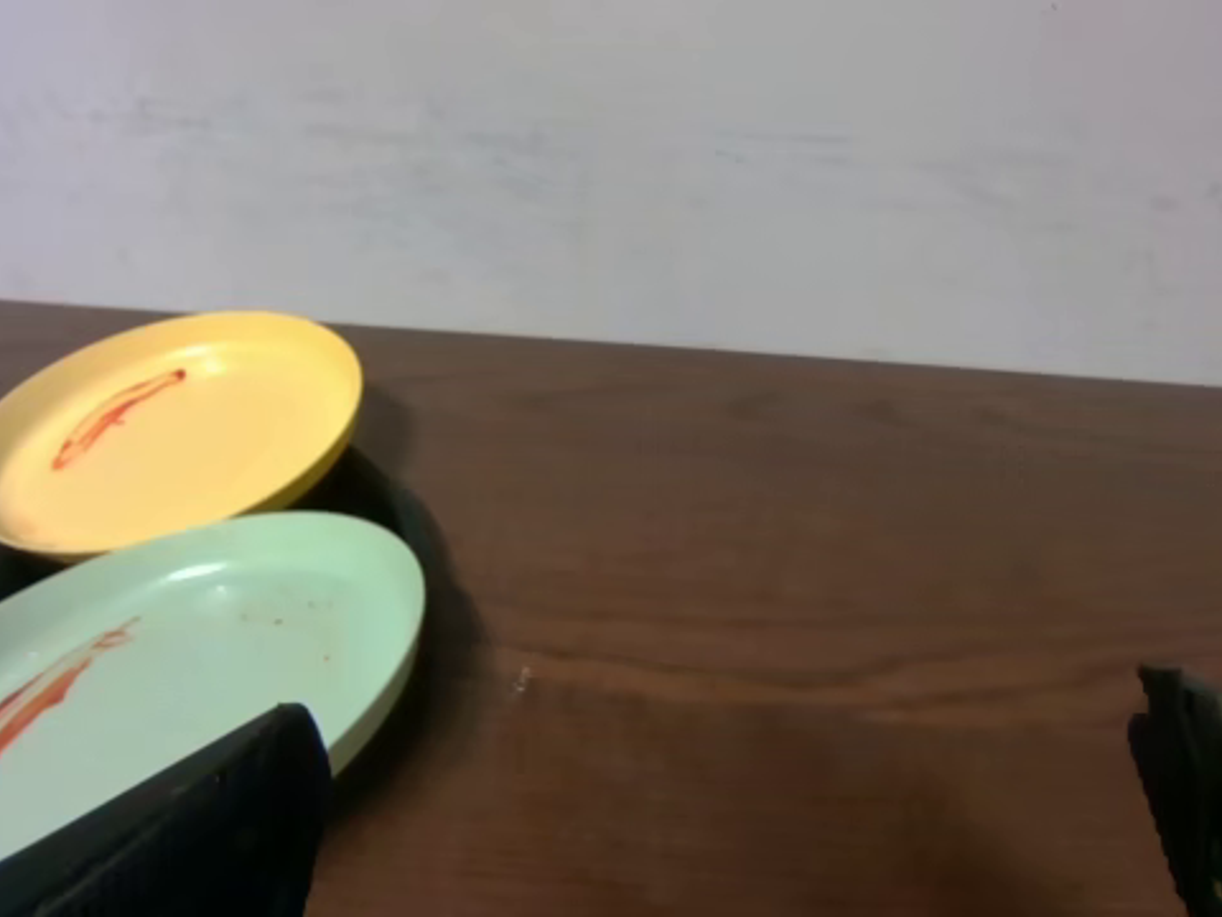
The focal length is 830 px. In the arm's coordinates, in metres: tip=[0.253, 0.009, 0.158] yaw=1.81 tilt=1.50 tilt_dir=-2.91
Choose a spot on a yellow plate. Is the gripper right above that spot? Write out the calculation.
Yellow plate: pixel (174, 431)
Spot straight below the gripper: below the image
Offset right in the image ~ -0.271 m
Offset up in the image ~ 0.309 m
Image right, in the arm's axes = (cos(yaw), sin(yaw)) = (cos(1.81), sin(1.81)) = (-0.237, 0.972)
Image up, in the arm's axes = (-sin(yaw), cos(yaw)) = (-0.972, -0.237)
Move = offset right * image right + offset up * image up = -0.271 * (-0.237, 0.972) + 0.309 * (-0.972, -0.237) = (-0.236, -0.337) m
Goal = tip + move = (0.253, 0.009) + (-0.236, -0.337) = (0.017, -0.328) m
Length of the move = sqrt((-0.236)**2 + (-0.337)**2) = 0.411 m
Lined up (within 0.02 m)? 0.411 >= 0.02, so no
